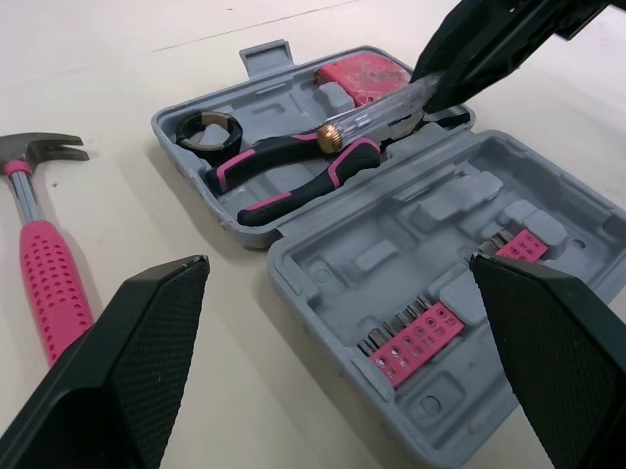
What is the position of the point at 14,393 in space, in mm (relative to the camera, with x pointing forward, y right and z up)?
(156, -120, -64)

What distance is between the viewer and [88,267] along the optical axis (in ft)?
0.631

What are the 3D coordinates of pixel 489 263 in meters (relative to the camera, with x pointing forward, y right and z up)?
(0.094, 0.042, -0.007)

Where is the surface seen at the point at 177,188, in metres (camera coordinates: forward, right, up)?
(0.227, -0.079, 0.027)

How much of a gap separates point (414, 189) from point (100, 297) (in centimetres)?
16.8

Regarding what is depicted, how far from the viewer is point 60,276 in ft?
0.578

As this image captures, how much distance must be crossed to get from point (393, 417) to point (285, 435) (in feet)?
0.138

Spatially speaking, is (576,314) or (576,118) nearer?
(576,314)

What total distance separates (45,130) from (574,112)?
37.4 cm

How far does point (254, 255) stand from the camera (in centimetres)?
20.2

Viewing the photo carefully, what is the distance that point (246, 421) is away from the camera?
153 mm

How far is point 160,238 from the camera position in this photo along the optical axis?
0.205 m

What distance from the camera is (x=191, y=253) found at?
200mm

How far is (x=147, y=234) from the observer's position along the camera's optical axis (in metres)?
0.207

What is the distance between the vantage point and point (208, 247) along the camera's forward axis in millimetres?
203

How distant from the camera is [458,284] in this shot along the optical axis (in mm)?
182

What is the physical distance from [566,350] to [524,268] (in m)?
0.020

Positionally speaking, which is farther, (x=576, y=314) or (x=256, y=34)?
(x=256, y=34)

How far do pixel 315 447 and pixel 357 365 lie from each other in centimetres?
3.5

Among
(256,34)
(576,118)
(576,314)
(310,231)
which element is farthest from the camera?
(256,34)

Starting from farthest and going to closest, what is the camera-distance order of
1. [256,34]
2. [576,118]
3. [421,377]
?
[256,34]
[576,118]
[421,377]

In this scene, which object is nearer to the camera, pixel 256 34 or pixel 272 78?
pixel 272 78

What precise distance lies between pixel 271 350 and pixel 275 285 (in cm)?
2.8
